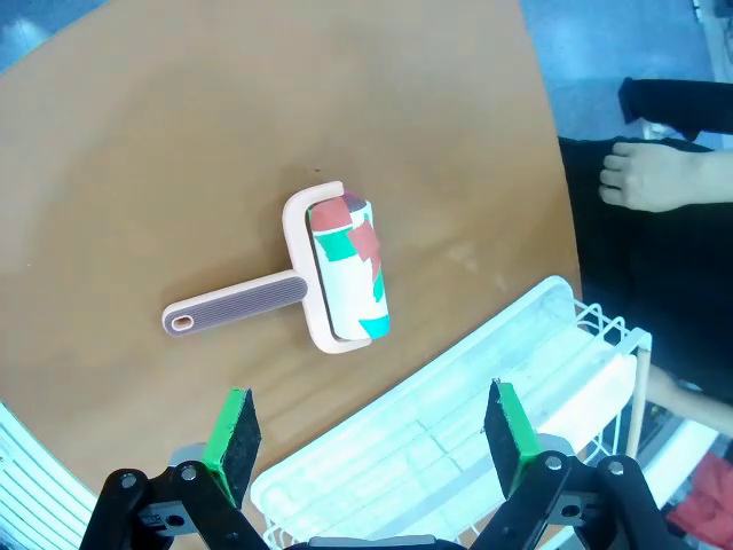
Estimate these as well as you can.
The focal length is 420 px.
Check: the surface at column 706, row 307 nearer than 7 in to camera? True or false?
False.
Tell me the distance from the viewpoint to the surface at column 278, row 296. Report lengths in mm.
Estimated at 304 mm.
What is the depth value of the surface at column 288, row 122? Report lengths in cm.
It's 28.8 cm away.
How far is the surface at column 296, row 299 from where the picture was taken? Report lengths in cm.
30.9 cm from the camera.
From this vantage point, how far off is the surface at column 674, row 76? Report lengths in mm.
Depth: 1559 mm.
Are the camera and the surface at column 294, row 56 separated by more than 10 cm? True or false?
True.
